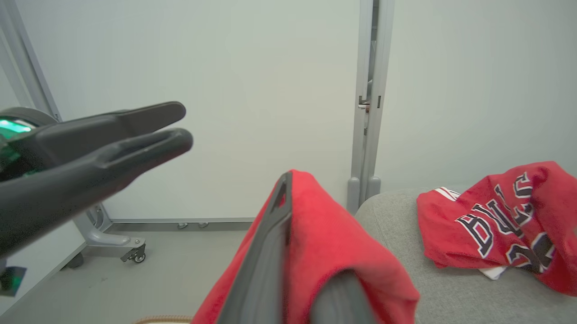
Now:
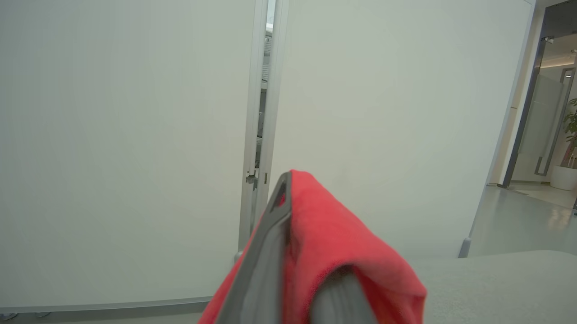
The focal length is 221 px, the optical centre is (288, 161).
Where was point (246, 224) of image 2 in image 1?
[359, 151]
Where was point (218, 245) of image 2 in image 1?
[332, 171]
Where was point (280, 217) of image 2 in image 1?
on the gripper
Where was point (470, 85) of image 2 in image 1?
out of view
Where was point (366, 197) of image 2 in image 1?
[500, 116]
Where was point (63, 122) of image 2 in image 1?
[199, 67]
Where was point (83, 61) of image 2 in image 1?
[205, 7]
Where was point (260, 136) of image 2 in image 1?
[372, 54]
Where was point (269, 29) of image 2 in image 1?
out of view
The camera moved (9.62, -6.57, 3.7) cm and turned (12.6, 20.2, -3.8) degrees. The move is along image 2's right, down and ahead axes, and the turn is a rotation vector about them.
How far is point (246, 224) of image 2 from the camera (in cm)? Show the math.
Same point in image 1: (359, 151)
Lens distortion: small
Without the rotation = (359, 151) rotated by (-12.6, -20.2, 3.8) degrees = (278, 202)
Disparity in x = 278 - 246 = 32 px
Pixels from centre = 278 - 288 = -10 px
Depth = (focal length * move right - pixels from centre * move ahead) / disparity = (221 * 9.62 - (-10) * 3.7) / 32 = (2126.02 - (-37)) / 32 = 2163.02 / 32 = 67.6 cm
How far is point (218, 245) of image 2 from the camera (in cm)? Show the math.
Same point in image 1: (332, 171)
Lens distortion: small
Without the rotation = (332, 171) rotated by (-12.6, -20.2, 3.8) degrees = (251, 222)
Disparity in x = 251 - 218 = 33 px
Pixels from centre = 251 - 288 = -37 px
Depth = (focal length * move right - pixels from centre * move ahead) / disparity = (221 * 9.62 - (-37) * 3.7) / 33 = (2126.02 - (-136.9)) / 33 = 2262.92 / 33 = 68.6 cm
